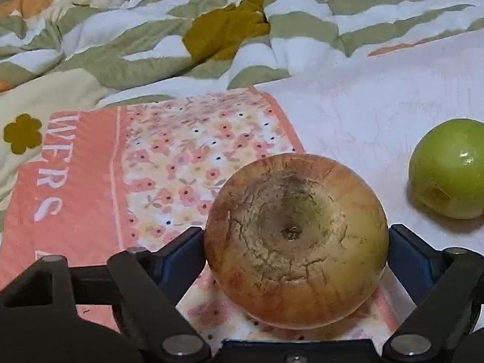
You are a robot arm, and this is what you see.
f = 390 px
**Question:** Does the yellowish blotchy apple at column 295, row 230 surpass 1 inch in width?
**Answer:** Yes.

